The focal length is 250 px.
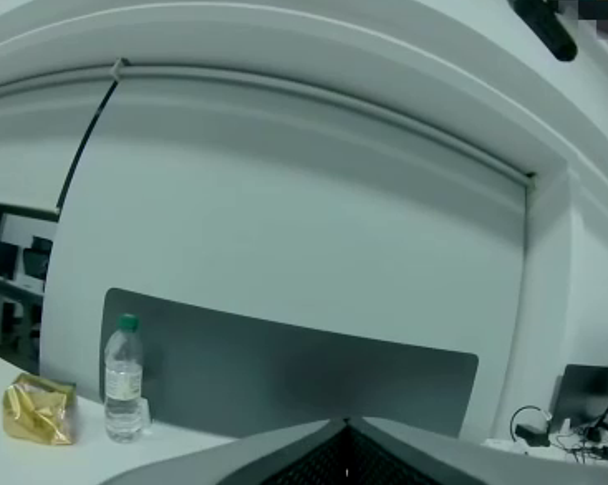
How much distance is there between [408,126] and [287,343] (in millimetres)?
871

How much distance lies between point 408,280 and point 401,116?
1.984ft

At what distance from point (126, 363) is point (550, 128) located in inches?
62.40

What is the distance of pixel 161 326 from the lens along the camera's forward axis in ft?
1.429

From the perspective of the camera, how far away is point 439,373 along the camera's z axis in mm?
437

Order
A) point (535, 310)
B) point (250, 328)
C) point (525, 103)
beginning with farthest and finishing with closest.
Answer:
point (525, 103), point (535, 310), point (250, 328)

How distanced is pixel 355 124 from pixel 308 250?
0.492 metres

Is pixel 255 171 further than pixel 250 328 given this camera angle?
Yes

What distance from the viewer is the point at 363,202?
81.0 cm

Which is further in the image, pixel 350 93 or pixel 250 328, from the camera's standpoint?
pixel 350 93

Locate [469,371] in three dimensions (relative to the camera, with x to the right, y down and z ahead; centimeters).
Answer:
(37.8, 28.8, 44.0)

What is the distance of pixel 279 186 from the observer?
807 millimetres

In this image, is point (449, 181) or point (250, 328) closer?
point (250, 328)

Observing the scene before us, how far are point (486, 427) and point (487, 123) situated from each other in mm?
1201

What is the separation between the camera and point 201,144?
0.829m

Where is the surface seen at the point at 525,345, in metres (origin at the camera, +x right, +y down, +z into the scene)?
(0.839, 0.359, 0.662)

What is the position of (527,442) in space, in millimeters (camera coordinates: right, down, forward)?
(570, 501, 348)

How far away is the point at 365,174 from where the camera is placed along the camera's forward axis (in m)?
0.833

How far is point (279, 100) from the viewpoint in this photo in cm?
88.3

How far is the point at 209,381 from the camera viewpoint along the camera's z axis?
421 millimetres

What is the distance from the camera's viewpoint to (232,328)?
441 mm

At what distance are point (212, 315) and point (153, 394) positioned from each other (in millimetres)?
211

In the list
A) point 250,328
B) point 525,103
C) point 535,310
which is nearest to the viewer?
point 250,328
